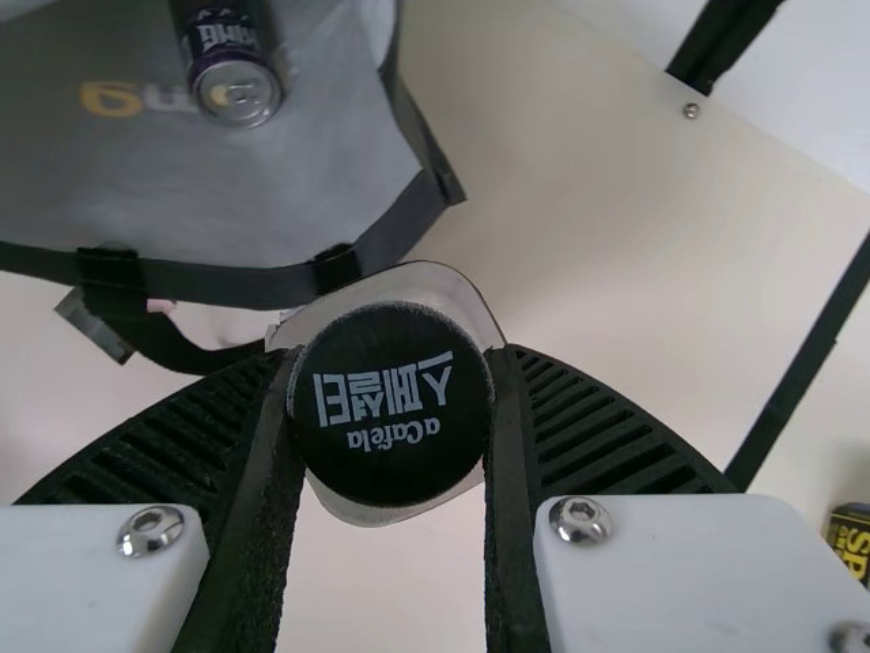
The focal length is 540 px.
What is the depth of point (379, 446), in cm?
9.4
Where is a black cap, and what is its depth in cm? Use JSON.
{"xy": [390, 387], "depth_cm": 9.4}
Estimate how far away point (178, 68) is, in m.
0.37
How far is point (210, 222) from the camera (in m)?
0.31
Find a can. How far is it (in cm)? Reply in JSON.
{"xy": [234, 85], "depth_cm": 34.2}
